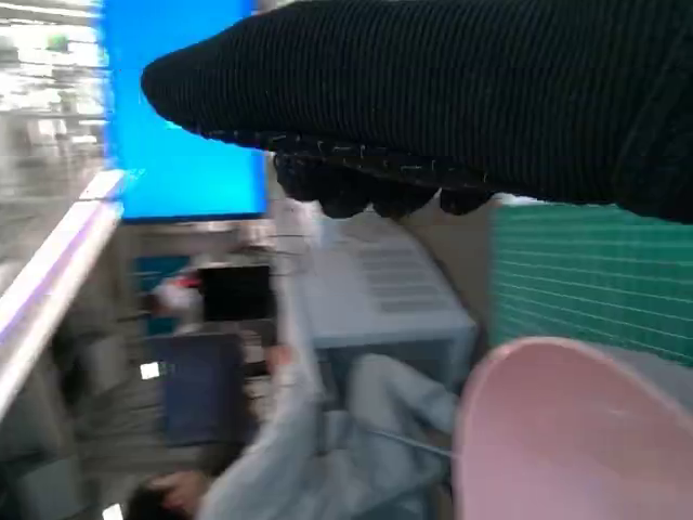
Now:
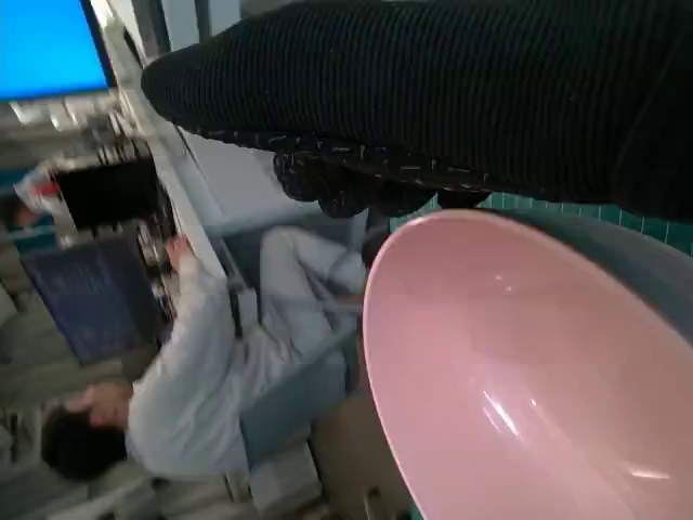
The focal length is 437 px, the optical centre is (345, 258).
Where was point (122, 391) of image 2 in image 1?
[199, 483]
